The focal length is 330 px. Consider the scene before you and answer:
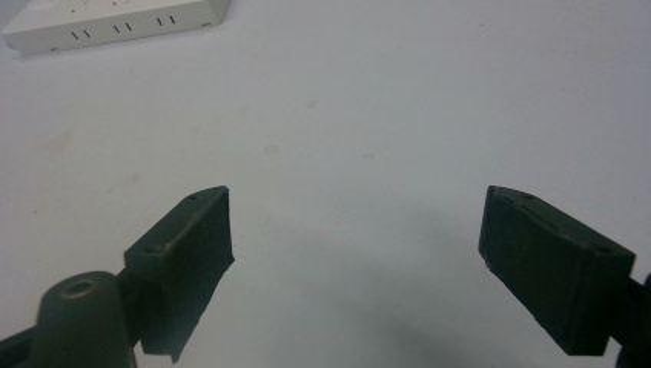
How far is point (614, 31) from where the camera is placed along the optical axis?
8.34 inches

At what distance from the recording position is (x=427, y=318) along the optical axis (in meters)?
0.133

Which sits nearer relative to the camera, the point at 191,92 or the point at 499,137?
the point at 499,137

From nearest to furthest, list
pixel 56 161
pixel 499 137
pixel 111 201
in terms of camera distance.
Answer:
pixel 499 137 < pixel 111 201 < pixel 56 161

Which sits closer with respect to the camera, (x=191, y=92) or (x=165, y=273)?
(x=165, y=273)

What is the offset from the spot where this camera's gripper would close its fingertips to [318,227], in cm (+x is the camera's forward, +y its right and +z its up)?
(5.3, -1.2, -1.5)

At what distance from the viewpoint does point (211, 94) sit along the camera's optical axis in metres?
0.248

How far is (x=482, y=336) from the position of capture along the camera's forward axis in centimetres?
12.5

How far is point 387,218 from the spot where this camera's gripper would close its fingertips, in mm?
55

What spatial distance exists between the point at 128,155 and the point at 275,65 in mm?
123

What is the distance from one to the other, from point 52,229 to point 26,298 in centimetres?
4.1

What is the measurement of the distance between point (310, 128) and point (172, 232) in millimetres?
146

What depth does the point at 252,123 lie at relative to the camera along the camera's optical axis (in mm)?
220

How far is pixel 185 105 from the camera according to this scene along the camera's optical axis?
246 mm

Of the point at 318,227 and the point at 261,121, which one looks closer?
the point at 318,227

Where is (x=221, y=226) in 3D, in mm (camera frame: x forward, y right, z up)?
(90, -28, -12)

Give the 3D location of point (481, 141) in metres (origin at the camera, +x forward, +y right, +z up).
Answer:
(0.179, 0.084, 0.023)

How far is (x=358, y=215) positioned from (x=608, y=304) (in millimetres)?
109

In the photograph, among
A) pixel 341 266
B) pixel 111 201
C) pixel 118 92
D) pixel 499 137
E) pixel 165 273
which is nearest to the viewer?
pixel 165 273

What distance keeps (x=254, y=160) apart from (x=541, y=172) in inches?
6.03

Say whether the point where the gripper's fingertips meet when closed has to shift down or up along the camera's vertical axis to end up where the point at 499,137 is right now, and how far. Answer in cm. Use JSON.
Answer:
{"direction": "up", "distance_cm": 3.2}

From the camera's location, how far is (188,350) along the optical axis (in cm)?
14.1

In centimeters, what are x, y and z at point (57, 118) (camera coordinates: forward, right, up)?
(26.6, -21.5, 5.2)

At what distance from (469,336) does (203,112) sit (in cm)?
20.9

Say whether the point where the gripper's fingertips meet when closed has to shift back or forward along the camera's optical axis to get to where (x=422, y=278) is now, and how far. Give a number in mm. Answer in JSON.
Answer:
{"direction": "forward", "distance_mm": 30}

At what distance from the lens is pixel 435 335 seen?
5.06 inches

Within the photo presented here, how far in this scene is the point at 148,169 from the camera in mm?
212
